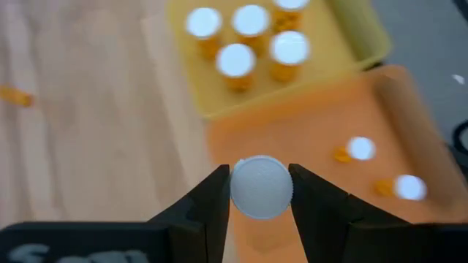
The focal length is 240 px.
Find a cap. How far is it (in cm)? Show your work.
Position in the image: (260, 176)
Endpoints: (261, 155), (261, 218)
Span in pixels = 218 − 155 = 63 px
Real span ≈ 2.5 cm
Depth = focal length × real span ÷ span in pixels = 240 × 2.5 ÷ 63 = 9.5 cm
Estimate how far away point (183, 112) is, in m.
0.36
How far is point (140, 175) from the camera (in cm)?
34.3
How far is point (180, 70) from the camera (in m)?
0.37
